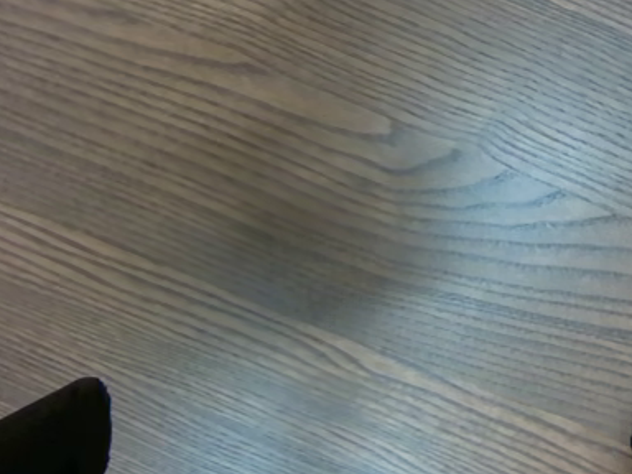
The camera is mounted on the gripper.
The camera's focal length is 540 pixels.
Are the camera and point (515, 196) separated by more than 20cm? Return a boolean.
True
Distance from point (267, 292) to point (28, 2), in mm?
It's about 203mm.
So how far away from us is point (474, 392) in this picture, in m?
Maybe 0.302m.
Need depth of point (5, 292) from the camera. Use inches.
Close to 12.9in.
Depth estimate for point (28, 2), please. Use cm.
It's about 30.0cm away.
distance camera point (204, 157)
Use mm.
That's 301mm.
